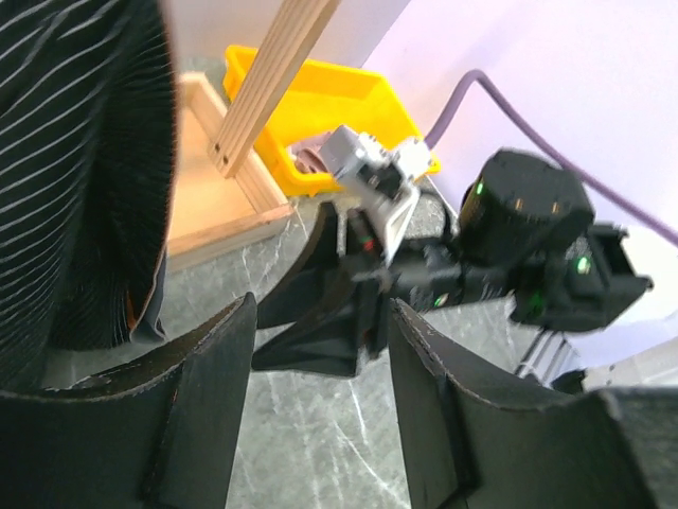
Question: How far is the spot at (623, 77) from me, looking through this camera?
Answer: roughly 67.7 cm

Question: How much distance separates the camera from the spot at (486, 223)?
Answer: roughly 25.8 cm

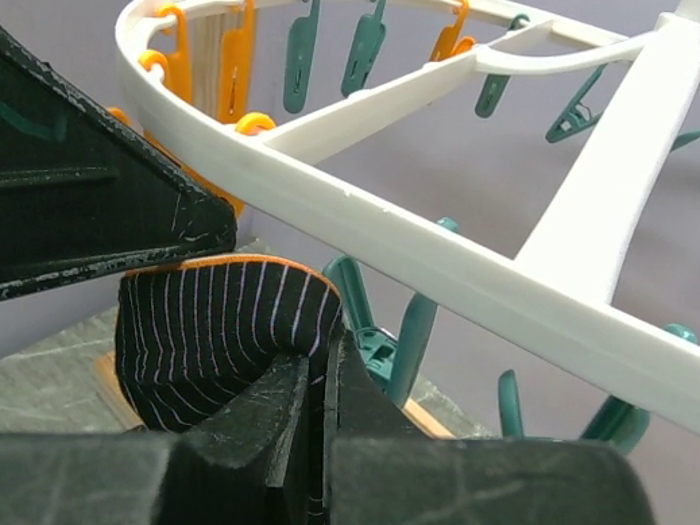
Question: How far is the spot at (575, 257) from me, looking through this camera?
Answer: roughly 12.7 cm

Question: How much distance separates the camera from the spot at (444, 356)?
Answer: roughly 65.6 cm

